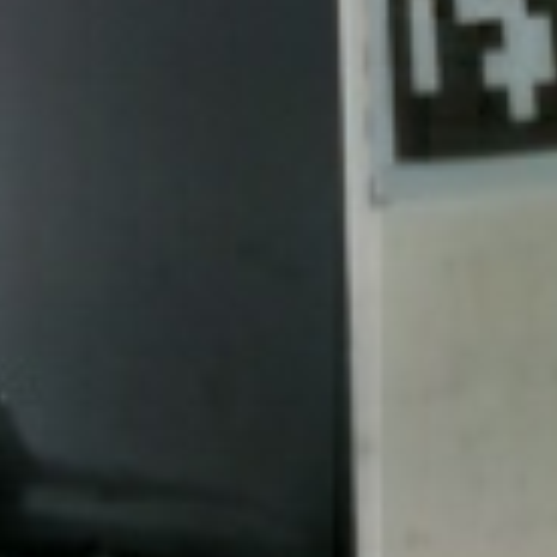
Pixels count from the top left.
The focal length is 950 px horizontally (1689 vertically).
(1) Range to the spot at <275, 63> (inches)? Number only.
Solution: 10.8
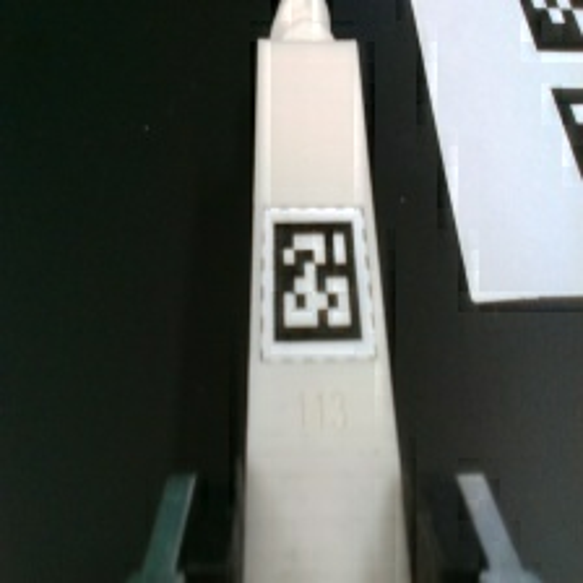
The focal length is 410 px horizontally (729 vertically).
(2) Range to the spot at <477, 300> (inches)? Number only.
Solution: 5.1
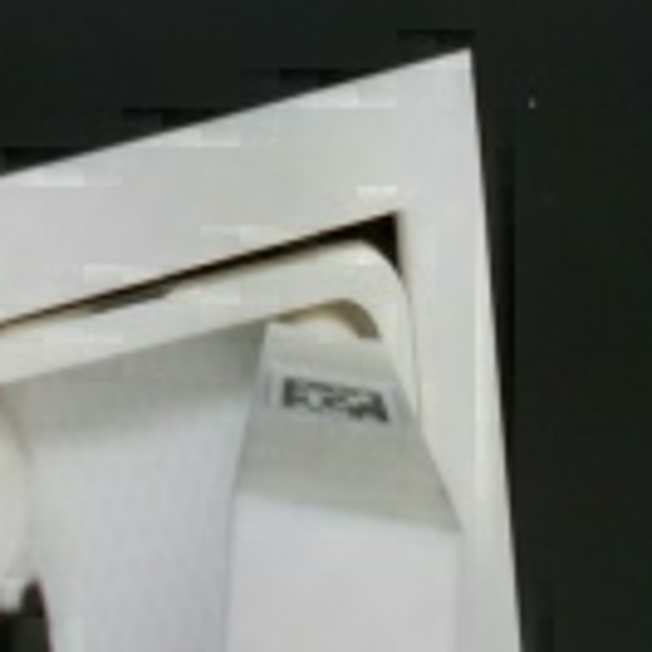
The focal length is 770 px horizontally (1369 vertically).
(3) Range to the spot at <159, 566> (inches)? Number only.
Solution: 9.0
